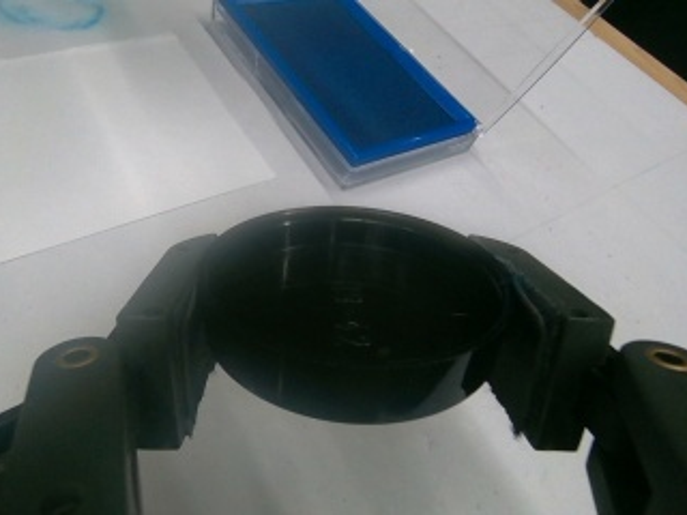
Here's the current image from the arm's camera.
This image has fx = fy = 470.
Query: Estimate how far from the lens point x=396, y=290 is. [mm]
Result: approximately 90 millimeters
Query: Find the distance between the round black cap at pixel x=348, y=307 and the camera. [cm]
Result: approximately 8.9 centimeters
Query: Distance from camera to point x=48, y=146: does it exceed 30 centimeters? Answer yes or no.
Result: no
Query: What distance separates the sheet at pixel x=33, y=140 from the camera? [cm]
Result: approximately 17.7 centimeters
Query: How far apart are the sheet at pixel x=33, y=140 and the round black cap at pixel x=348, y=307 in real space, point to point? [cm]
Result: approximately 16.3 centimeters
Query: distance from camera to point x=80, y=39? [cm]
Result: approximately 21.7 centimeters
